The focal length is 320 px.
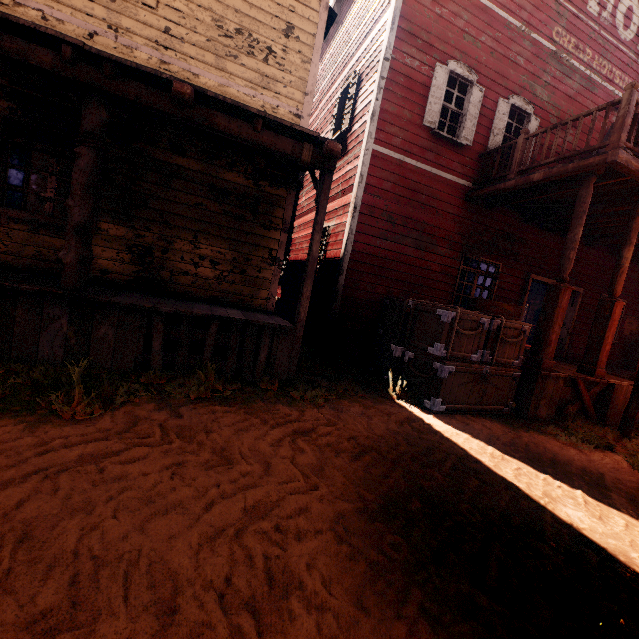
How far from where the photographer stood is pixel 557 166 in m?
6.13

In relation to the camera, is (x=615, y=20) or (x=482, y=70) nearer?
(x=482, y=70)

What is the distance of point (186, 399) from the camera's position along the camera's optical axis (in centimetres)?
393

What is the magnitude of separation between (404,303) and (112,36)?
22.2ft

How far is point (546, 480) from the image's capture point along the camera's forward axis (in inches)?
147

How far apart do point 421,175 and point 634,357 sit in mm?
10292

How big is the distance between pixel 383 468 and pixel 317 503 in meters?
1.03

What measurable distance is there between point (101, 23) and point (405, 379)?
26.0 feet

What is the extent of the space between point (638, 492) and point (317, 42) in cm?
888

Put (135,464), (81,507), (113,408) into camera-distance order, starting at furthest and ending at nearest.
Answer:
(113,408) > (135,464) > (81,507)

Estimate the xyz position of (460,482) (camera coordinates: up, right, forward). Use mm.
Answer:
(-1695, 1467, 3318)

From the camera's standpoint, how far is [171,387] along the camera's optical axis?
412 cm

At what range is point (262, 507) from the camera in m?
2.38

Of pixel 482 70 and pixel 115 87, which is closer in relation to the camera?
pixel 115 87

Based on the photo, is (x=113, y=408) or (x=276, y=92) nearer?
(x=113, y=408)

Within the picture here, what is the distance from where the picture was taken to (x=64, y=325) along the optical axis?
4.07 metres

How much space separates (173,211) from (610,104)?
7922 mm

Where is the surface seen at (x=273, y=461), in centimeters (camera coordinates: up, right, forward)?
(-132, -43, 297)

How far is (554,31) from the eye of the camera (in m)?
8.34

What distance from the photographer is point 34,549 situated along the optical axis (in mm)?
1724

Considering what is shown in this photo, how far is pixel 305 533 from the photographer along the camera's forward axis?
7.20ft

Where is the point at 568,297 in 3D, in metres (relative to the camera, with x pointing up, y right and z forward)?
(0.42, 4.68, 6.00)

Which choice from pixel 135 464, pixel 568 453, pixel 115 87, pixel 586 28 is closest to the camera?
pixel 135 464
